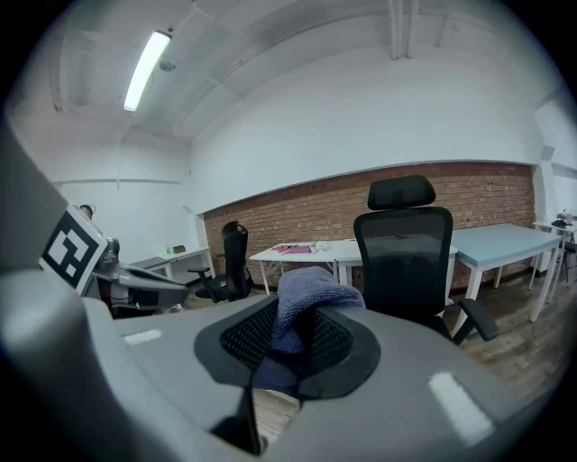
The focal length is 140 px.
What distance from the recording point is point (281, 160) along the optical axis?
1.43 meters

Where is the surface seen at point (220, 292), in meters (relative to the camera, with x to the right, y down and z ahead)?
(-0.694, 0.598, 1.182)

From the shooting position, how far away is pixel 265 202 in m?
1.79

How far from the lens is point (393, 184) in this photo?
0.58 m

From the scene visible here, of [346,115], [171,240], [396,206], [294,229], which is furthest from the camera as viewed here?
[171,240]

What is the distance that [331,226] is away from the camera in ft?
4.71

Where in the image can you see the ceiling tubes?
(144, 68)

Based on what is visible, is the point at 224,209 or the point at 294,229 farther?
the point at 224,209

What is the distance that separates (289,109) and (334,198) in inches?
46.32

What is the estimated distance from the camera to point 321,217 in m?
1.47

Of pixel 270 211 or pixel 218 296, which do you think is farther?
pixel 270 211

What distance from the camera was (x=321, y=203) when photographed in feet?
4.75

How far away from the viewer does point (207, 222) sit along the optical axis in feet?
8.17

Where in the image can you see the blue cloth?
(306, 291)

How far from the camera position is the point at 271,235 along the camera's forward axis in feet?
5.98

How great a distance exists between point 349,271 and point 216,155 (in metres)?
2.55

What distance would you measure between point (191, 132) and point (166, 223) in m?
1.88

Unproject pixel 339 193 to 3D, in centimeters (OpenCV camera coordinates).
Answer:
(49.7, -39.5, 134.3)

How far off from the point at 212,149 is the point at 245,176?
106.7cm
